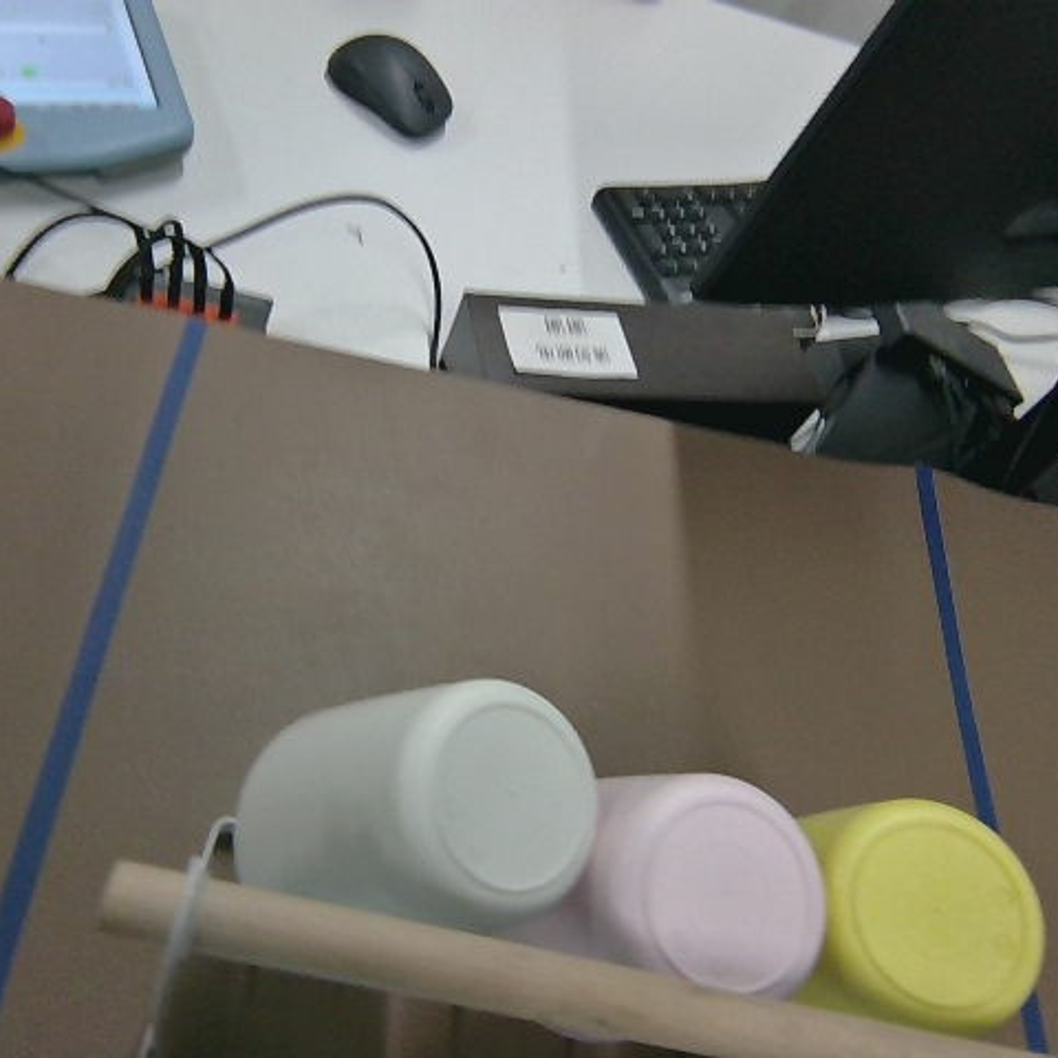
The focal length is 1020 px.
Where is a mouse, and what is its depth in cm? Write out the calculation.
Pixel: (382, 71)
Edges: (343, 45), (445, 117)
Size in pixels = √((445 - 343)² + (117 - 45)²) = 125 px
Real size ≈ 9.4 cm
Distance = focal length · real size / size in pixels = 1020 · 9.4 / 125 = 76.7 cm
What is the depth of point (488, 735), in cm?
24.3
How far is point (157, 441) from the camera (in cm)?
45.2
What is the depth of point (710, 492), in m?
0.53
